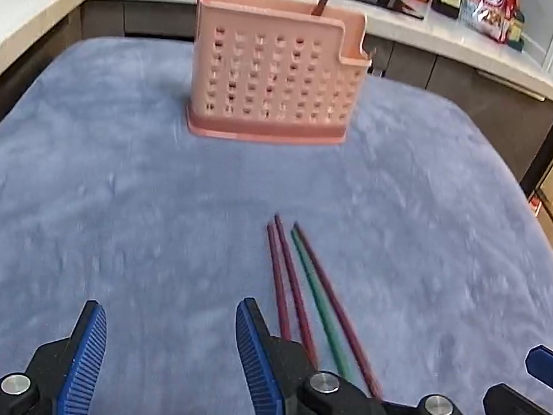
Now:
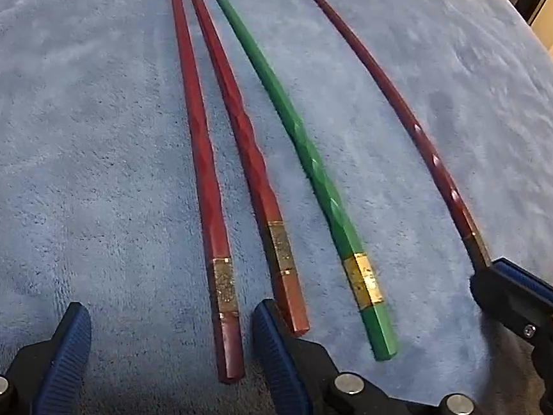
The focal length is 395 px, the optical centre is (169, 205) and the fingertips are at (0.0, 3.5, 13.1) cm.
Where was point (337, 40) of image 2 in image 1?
[382, 303]
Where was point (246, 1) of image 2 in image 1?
[324, 268]
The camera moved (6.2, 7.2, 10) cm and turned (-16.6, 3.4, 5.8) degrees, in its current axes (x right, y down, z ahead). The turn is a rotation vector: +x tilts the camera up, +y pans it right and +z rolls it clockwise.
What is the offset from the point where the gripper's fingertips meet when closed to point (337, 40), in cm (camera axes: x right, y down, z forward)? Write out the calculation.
Match in image 1: (382, 303)
Lens distortion: too large to triangulate
Estimated depth ≈ 19.6 cm
Right of the camera ≈ 9.6 cm
Down from the camera ≈ -9.4 cm
Offset = (right, down, depth) − fingertips = (9.6, -9.4, 19.6) − (0.0, 3.5, 13.1) = (9.6, -12.9, 6.5) cm
Between the fingers? no
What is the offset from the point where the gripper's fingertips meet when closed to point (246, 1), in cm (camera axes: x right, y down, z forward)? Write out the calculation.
Match in image 1: (324, 268)
Lens distortion: too large to triangulate
Estimated depth ≈ 20.8 cm
Right of the camera ≈ 4.6 cm
Down from the camera ≈ -12.1 cm
Offset = (right, down, depth) − fingertips = (4.6, -12.1, 20.8) − (0.0, 3.5, 13.1) = (4.6, -15.6, 7.7) cm
Between the fingers? no
